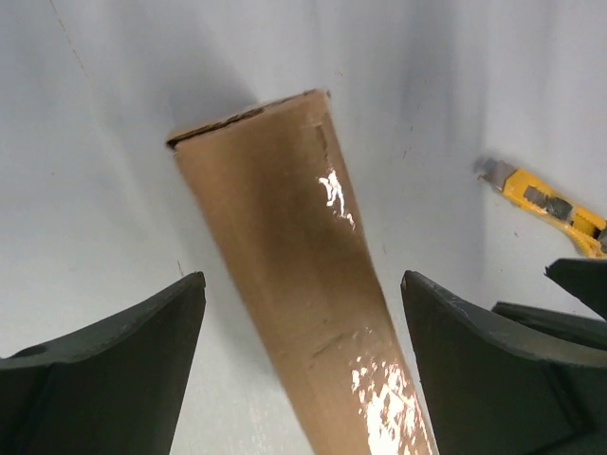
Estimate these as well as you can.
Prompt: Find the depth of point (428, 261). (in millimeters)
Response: 263 mm

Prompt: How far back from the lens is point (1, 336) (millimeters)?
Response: 194 mm

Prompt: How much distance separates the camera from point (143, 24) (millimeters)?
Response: 180 mm

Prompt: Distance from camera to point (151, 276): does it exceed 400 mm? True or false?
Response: false

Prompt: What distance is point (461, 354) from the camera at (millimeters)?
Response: 94 mm

